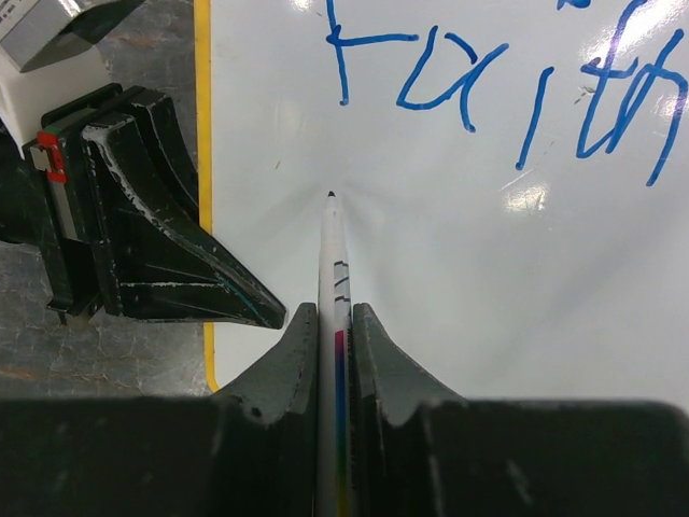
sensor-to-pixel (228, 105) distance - 18.1cm
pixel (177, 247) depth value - 21.1cm
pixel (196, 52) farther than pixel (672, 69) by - 2.6cm
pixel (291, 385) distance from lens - 8.4cm
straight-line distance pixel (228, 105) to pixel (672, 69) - 15.3cm
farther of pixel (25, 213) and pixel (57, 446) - pixel (25, 213)
